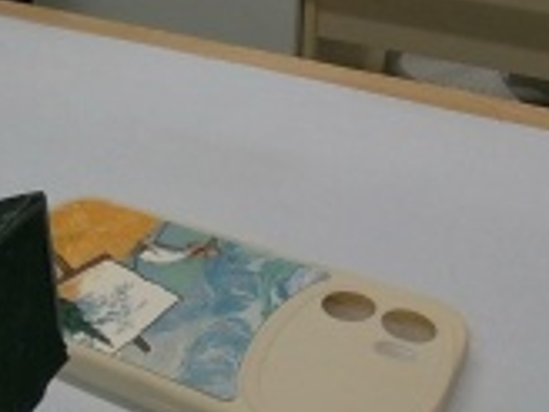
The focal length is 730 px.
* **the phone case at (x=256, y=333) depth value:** 0.230m
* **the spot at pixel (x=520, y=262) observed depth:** 0.289m
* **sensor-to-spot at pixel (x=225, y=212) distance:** 0.316m
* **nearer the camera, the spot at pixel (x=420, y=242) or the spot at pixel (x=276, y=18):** the spot at pixel (x=420, y=242)
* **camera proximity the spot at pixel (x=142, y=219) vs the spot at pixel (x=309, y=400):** the spot at pixel (x=309, y=400)
